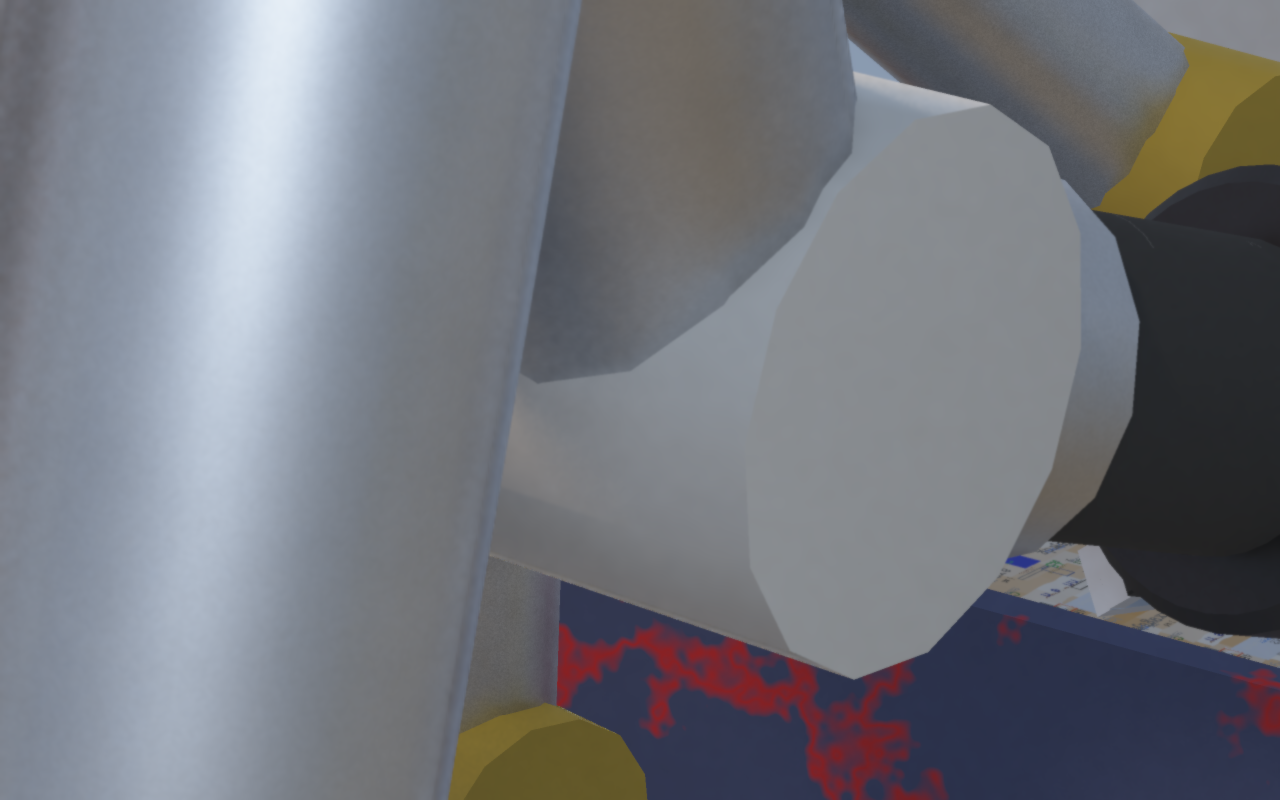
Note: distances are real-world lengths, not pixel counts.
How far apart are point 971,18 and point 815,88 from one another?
44.7 cm

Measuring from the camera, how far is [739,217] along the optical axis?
0.587m

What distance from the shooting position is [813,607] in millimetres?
620

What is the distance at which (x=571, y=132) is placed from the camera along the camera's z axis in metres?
0.562

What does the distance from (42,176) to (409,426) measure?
1.89 inches

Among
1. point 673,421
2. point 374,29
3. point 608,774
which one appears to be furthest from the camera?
point 608,774

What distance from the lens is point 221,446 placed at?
0.466m

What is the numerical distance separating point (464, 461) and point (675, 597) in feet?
0.479

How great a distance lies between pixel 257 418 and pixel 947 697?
0.930 meters

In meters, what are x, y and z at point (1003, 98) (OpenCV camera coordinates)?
(0.087, -0.072, 1.042)

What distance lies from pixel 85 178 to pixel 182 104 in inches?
0.56

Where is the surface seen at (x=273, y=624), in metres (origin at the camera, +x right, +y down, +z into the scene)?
(-0.040, 0.024, 0.471)

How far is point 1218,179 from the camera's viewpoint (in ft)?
2.473

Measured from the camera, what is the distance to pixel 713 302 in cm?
59.8

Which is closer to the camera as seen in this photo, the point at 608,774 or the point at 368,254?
the point at 368,254

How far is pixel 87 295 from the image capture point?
0.466 metres

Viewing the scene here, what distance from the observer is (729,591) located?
0.614 metres

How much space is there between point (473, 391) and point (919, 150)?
0.147 meters

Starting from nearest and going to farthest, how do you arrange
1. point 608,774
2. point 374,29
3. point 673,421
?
1. point 374,29
2. point 673,421
3. point 608,774

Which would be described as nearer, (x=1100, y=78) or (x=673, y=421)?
(x=673, y=421)

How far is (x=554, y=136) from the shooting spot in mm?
492

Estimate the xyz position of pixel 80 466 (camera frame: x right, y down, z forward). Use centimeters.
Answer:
(-6.0, 0.7, 46.9)

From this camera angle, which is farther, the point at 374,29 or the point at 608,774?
the point at 608,774
